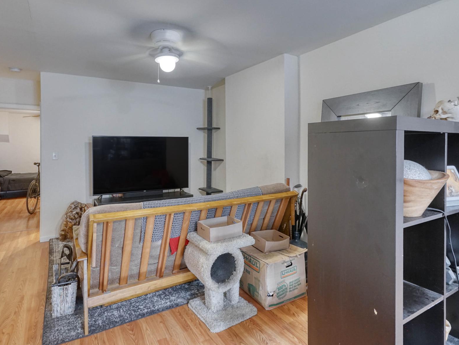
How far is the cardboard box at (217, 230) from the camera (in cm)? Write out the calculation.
Opposite edges: (197, 233), (242, 225)
Physical size ≈ 41.6 cm
Size in pixels = √((242 − 197)² + (233 − 225)²) = 46 px
Focal length ≈ 270 px
Depth = focal length × physical size ÷ size in pixels = 270 × 41.6 ÷ 46 = 244.2 cm
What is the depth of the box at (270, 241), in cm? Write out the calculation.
Opposite edges: (253, 244), (289, 239)
Physical size ≈ 35.9 cm
Size in pixels = √((289 − 253)² + (244 − 239)²) = 36 px
Depth = focal length × physical size ÷ size in pixels = 270 × 35.9 ÷ 36 = 269.2 cm
